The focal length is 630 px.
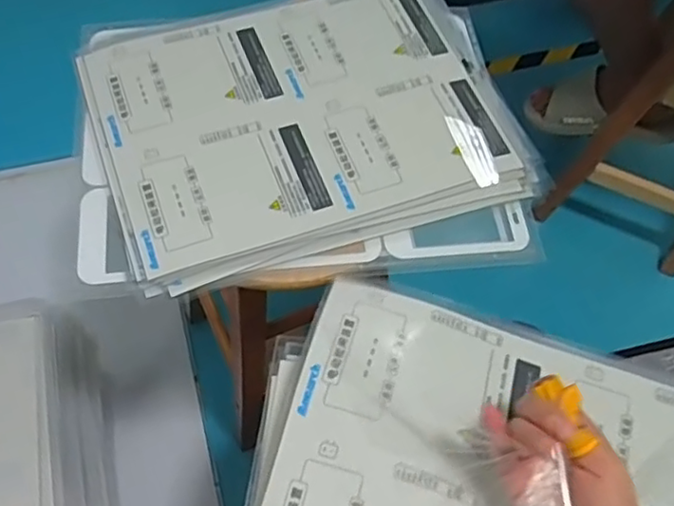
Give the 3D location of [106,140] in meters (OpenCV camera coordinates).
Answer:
(-0.222, -0.109, 0.601)

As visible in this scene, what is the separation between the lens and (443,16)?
71.4cm

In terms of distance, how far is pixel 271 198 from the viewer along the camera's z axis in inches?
22.94

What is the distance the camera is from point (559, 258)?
1.511 m

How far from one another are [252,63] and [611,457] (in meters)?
0.487

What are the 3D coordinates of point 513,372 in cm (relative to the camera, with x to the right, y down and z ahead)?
(13.9, 9.5, 51.1)

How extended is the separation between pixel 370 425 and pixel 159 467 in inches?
30.31

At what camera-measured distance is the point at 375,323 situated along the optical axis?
50.9cm

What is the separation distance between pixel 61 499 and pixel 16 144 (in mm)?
1205

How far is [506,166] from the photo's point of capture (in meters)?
0.625

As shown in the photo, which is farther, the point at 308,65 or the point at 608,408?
the point at 308,65

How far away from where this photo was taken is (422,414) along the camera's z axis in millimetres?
460

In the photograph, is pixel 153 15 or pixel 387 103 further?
pixel 153 15

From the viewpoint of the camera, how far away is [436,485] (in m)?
0.432

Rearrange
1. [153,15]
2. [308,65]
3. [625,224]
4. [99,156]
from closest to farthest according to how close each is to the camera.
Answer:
[99,156] < [308,65] < [625,224] < [153,15]

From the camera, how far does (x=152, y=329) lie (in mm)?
1138

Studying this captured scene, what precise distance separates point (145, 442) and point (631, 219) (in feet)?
3.465

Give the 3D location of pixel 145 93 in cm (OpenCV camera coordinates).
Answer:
(-19.1, -15.9, 62.8)

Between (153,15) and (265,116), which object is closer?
(265,116)

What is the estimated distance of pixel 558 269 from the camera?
1524 millimetres

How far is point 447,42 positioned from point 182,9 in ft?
4.120

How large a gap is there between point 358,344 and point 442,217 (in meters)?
0.165

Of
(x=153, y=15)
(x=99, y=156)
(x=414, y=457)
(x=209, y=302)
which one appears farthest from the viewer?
(x=153, y=15)
